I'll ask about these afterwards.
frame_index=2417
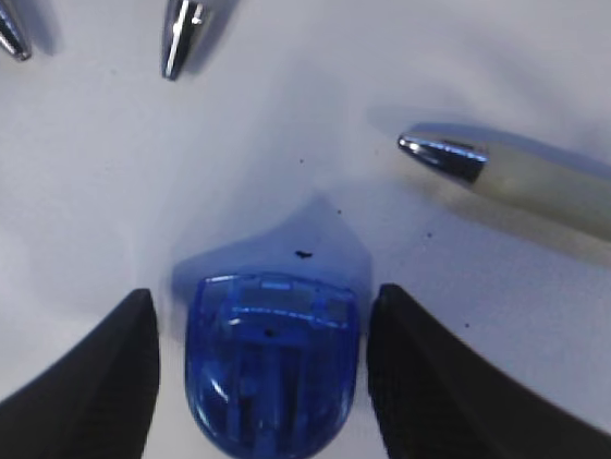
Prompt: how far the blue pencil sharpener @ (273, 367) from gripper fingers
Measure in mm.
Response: 15 mm.

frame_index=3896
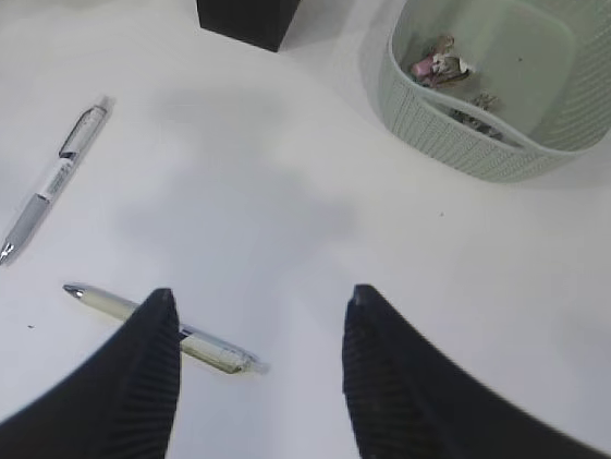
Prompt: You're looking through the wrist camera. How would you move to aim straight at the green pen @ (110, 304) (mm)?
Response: 98 mm left and 150 mm down.

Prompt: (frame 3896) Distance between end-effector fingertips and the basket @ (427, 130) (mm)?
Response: 282 mm.

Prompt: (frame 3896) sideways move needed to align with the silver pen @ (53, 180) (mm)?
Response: 147 mm left.

